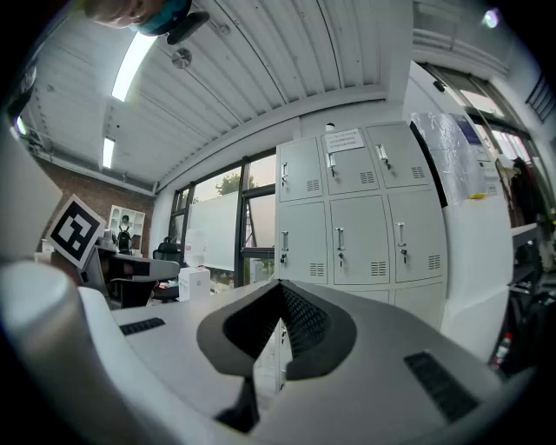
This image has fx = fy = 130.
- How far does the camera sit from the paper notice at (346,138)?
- Roughly 679 mm from the viewpoint.
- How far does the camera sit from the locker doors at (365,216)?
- Roughly 568 mm from the viewpoint.
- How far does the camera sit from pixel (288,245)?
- Roughly 711 mm from the viewpoint.
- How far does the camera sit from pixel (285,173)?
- Roughly 816 mm from the viewpoint.
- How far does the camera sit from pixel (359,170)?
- Roughly 617 mm from the viewpoint.
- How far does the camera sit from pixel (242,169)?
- Roughly 2042 mm from the viewpoint.
